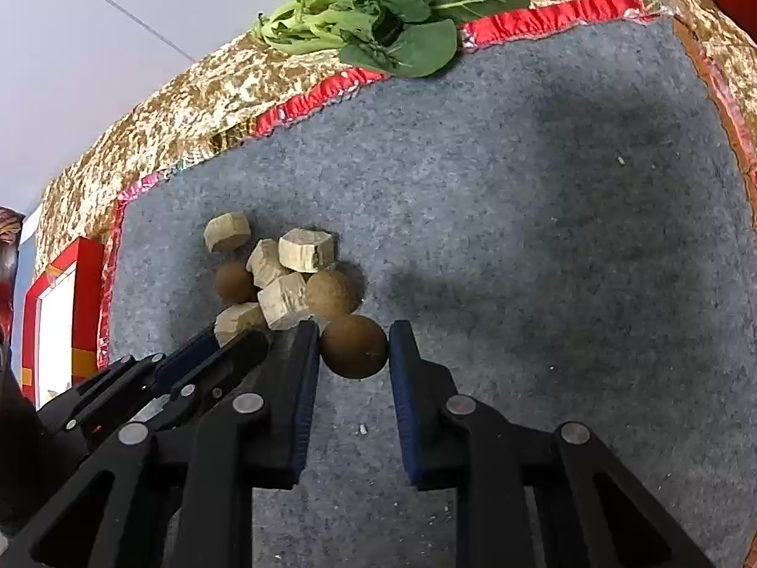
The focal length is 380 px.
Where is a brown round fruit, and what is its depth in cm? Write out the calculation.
Pixel: (353, 342)
Edge pixels: (353, 314), (353, 379)
Size in the image = 379 - 314 = 65 px
Actual size ≈ 2.1 cm
Depth = focal length * actual size / size in the image = 380 * 2.1 / 65 = 12.3 cm
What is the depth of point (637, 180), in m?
0.114
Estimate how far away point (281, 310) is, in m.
0.167
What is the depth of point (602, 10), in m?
0.121
